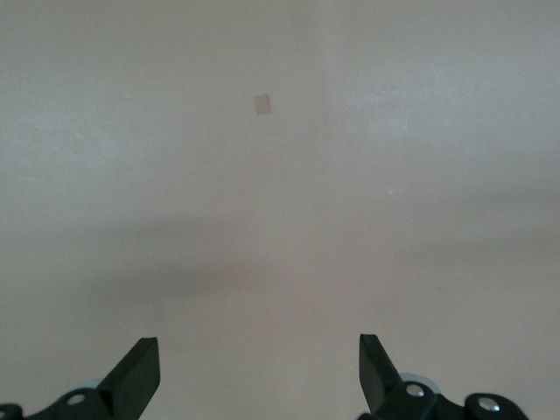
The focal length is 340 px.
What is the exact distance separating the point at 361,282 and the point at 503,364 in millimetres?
302

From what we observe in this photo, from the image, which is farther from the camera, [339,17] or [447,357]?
[447,357]

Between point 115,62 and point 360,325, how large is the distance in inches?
22.21

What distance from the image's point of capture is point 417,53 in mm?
493

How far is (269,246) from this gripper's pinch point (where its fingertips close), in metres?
0.39

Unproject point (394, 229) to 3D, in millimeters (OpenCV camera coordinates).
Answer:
(179, 26, 544)

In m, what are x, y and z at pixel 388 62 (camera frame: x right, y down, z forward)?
(0.156, -0.222, 0.495)

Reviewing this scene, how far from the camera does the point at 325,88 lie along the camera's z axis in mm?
501

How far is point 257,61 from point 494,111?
0.36 metres

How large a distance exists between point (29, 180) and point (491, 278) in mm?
762

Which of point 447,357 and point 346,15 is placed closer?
point 346,15

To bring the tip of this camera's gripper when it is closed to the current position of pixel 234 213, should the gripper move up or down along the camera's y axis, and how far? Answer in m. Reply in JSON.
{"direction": "up", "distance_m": 0.063}

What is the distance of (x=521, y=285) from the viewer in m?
0.56

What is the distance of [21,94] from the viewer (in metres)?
0.50

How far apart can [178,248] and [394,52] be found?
44.5 centimetres

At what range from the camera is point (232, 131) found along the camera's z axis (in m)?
0.51

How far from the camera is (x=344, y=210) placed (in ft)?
1.76

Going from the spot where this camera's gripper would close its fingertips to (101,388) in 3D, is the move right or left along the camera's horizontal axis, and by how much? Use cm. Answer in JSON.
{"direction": "left", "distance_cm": 5.2}

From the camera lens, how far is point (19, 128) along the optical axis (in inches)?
20.08

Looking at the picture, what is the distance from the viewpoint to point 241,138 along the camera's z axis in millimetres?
516

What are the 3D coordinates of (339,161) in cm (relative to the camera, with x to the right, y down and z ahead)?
(8.7, -8.1, 52.3)

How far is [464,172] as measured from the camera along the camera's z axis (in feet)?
1.73

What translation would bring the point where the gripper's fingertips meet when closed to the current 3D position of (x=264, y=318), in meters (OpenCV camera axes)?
(-0.020, 0.114, 0.408)

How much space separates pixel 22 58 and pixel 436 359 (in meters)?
0.81
